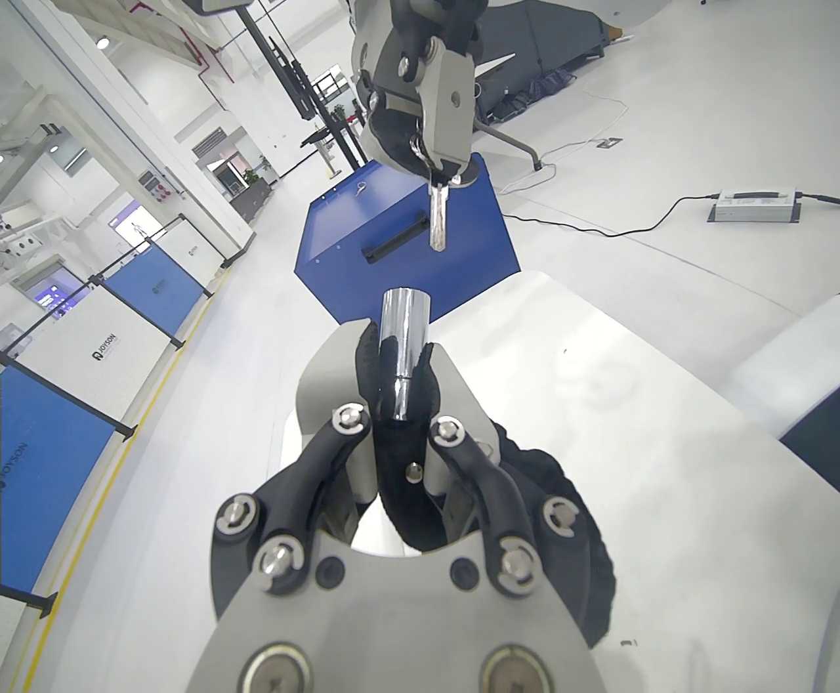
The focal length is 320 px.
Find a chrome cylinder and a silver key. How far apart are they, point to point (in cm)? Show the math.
Chrome cylinder: pixel (403, 328), depth ≈ 11.4 cm
Silver key: pixel (438, 193), depth ≈ 14.5 cm
Gap across the image ≈ 6.7 cm
Depth gap = 14.5 - 11.4 = 3.1 cm
Distance = √(gap across the image² + depth gap²) = √(6.7² + 3.1²) = 7.4 cm
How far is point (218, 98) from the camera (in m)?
5.63
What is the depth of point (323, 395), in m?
0.09
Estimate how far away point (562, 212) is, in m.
1.74
